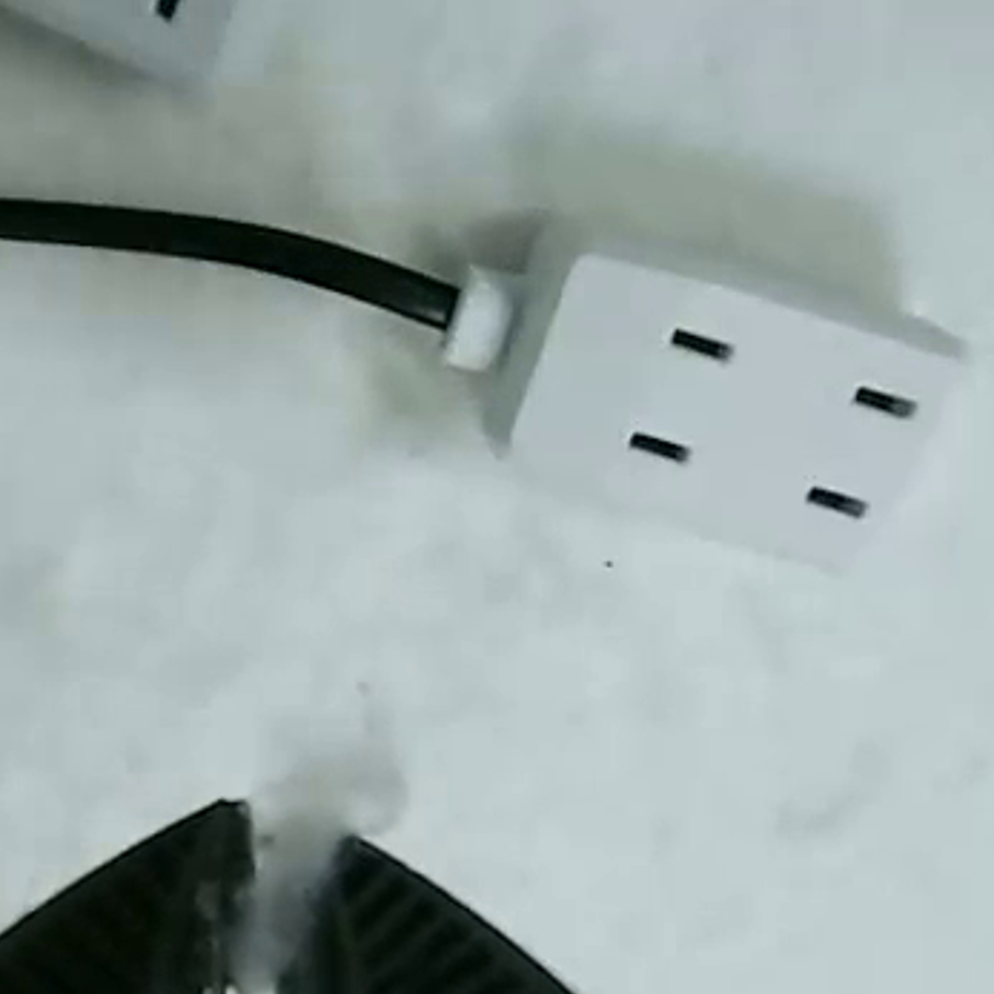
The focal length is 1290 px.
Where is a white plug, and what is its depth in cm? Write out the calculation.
Pixel: (740, 408)
Edge pixels: (458, 319), (918, 461)
Apparent size = sqrt((918 - 458)**2 + (461 - 319)**2) = 481 px
Actual size ~ 5.4 cm
Distance from the camera = focal length * actual size / apparent size = 1290 * 5.4 / 481 = 14.5 cm
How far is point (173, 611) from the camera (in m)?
0.176
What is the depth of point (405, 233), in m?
0.156
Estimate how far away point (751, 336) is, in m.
0.140
